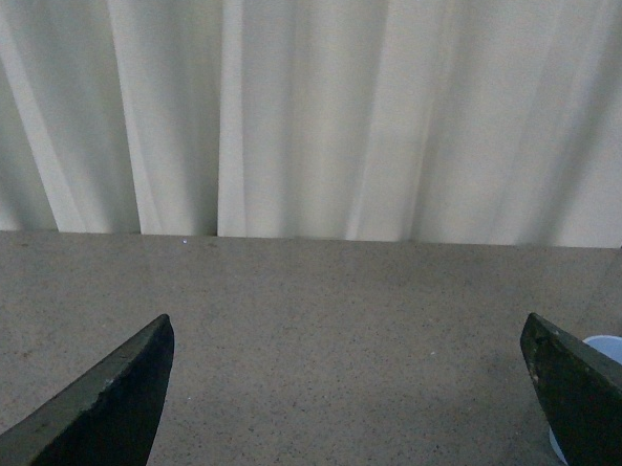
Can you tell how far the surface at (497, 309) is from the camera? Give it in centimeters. 53.4 centimetres
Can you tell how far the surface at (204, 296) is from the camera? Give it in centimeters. 54.1 centimetres
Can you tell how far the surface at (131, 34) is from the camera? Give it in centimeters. 49.3 centimetres
